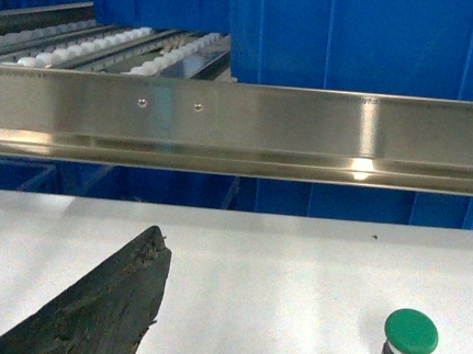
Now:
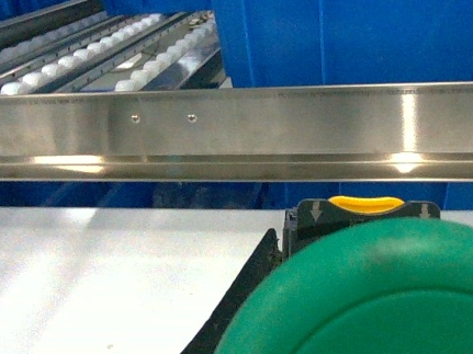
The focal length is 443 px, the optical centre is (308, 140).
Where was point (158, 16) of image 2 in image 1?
[148, 30]
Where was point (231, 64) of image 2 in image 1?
[240, 65]
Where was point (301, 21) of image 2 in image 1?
[311, 32]
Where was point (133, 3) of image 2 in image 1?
[124, 15]
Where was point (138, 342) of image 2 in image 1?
hidden
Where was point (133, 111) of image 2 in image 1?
[141, 94]
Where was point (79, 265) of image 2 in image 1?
[55, 247]
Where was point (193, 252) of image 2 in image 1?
[174, 243]
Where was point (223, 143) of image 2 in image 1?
[223, 135]
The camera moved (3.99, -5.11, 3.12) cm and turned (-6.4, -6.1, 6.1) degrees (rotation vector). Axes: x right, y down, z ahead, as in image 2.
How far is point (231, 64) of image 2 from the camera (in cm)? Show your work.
Same point in image 1: (240, 65)
Lens distortion: small
With the camera's turn undone = (240, 65) rotated by (6.4, 6.1, -6.1) degrees = (276, 19)
Shift in x = 276 - 231 = 45 px
Pixels from centre = 276 - 308 = -32 px
Depth = (focal length * move right - pixels from centre * move ahead) / shift = (443 * 3.99 - (-32) * 3.12) / 45 = (1767.57 - (-99.84)) / 45 = 1867.41 / 45 = 41.5 cm
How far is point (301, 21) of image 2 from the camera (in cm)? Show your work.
Same point in image 1: (311, 32)
Lens distortion: small
With the camera's turn undone = (311, 32) rotated by (6.4, 6.1, -6.1) degrees = (345, -25)
Shift in y = -25 - 21 = -46 px
Pixels from centre = -25 - 140 = -165 px
Depth = (focal length * move down - pixels from centre * move ahead) / shift = (443 * (-5.11) - (-165) * 3.12) / (-46) = (-2263.73 - (-514.8)) / (-46) = -1748.93 / (-46) = 38.0 cm
